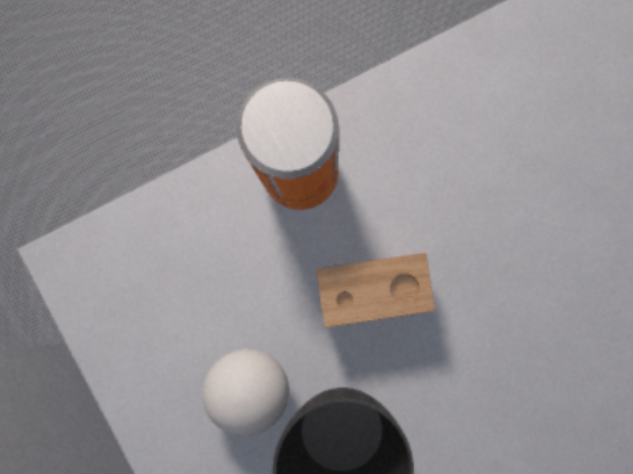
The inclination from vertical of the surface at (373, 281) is 90 deg.
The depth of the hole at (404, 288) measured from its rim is 0.7 cm.
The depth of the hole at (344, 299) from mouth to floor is 0.7 cm.
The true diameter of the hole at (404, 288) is 2.3 cm.
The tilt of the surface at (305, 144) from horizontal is 0 deg.
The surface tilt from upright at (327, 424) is 90 deg.
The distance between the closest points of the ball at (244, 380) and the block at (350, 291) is 4.7 cm.
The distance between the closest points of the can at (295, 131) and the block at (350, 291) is 5.5 cm.
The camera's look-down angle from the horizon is 82 deg.
